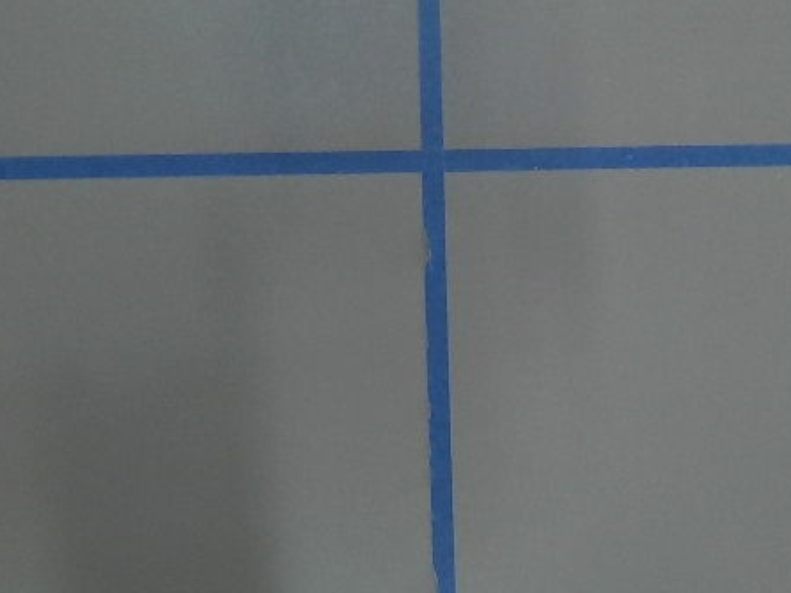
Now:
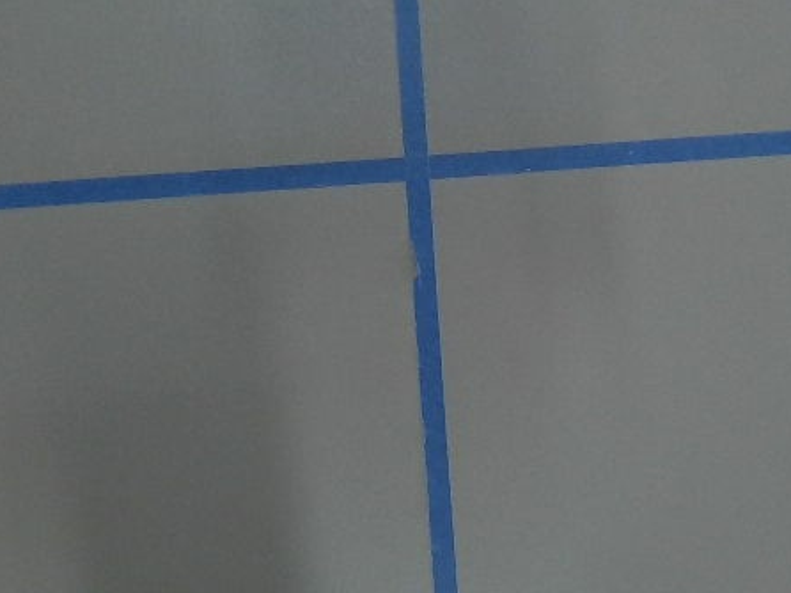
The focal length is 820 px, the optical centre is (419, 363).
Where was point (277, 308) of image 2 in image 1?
[294, 285]
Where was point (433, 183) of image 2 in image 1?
[447, 176]
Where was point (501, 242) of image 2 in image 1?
[507, 234]
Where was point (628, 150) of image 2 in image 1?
[628, 154]
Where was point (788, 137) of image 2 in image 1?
[774, 150]
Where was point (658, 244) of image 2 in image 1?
[653, 242]
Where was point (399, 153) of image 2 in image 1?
[416, 146]
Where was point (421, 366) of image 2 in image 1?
[428, 347]
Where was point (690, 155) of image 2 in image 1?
[685, 162]
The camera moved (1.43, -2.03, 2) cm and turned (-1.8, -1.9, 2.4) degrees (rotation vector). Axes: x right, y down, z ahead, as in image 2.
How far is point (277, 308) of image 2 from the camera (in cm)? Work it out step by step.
In image 1: (294, 285)
Lens distortion: small
With the camera's turn undone = (294, 285) rotated by (1.8, 1.9, -2.4) degrees = (318, 264)
Parallax in y = 264 - 308 = -44 px
Pixels from centre = 264 - 363 = -99 px
Depth = (focal length * move down - pixels from centre * move ahead) / parallax = (820 * (-2.03) - (-99) * 2) / (-44) = (-1664.6 - (-198)) / (-44) = -1466.6 / (-44) = 33.3 cm
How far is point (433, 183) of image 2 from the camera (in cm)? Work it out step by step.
In image 1: (447, 176)
Lens distortion: small
With the camera's turn undone = (447, 176) rotated by (1.8, 1.9, -2.4) degrees = (466, 147)
Parallax in y = 147 - 183 = -36 px
Pixels from centre = 147 - 363 = -216 px
Depth = (focal length * move down - pixels from centre * move ahead) / parallax = (820 * (-2.03) - (-216) * 2) / (-36) = (-1664.6 - (-432)) / (-36) = -1232.6 / (-36) = 34.2 cm
